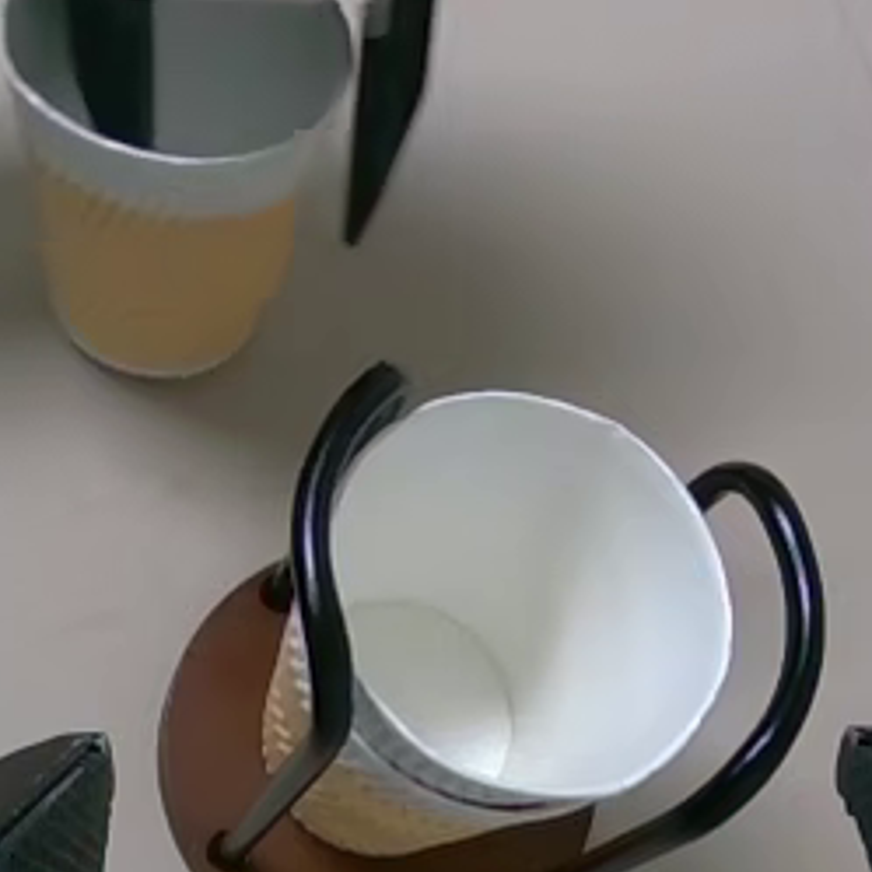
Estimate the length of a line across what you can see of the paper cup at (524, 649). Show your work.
True span ≈ 7.6 cm
Opposite edges: (502, 825), (555, 404)
Span in the image = √((555 - 502)² + (825 - 404)²) = 424 px
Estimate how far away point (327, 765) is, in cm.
22.8
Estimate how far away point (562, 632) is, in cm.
28.5
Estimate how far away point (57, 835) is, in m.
0.09
